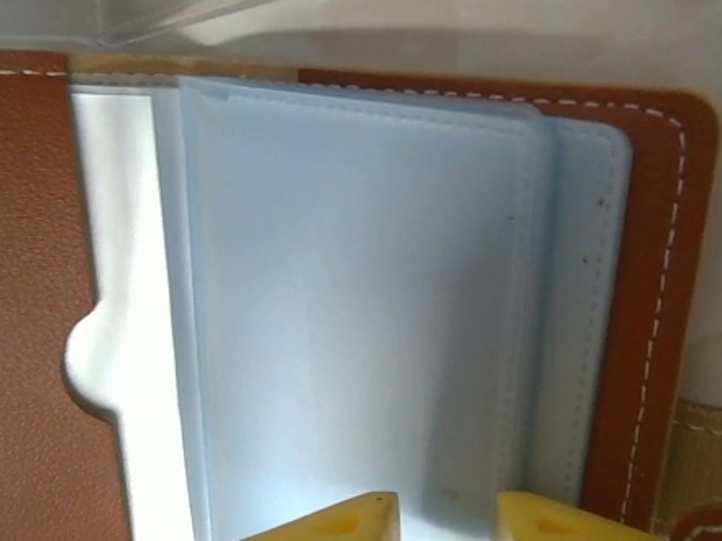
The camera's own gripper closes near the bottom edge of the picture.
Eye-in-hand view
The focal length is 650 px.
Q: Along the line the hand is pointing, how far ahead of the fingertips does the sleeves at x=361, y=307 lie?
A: ~1.5 cm
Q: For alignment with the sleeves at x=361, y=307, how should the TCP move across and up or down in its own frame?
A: 1.3 cm to the left, 2.8 cm up
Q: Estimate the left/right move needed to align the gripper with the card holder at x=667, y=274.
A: 2.7 cm to the right
